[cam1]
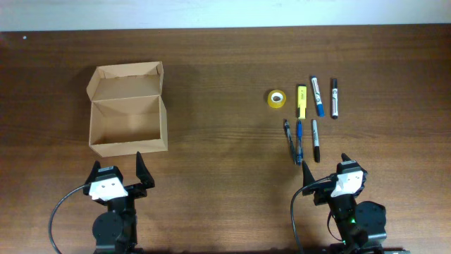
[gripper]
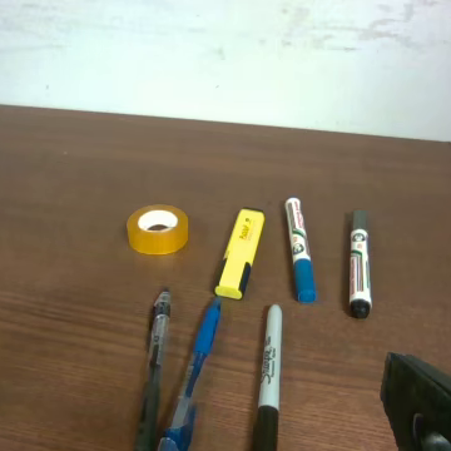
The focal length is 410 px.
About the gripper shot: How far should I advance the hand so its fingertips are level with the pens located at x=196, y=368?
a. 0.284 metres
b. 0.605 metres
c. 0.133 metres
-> c. 0.133 metres
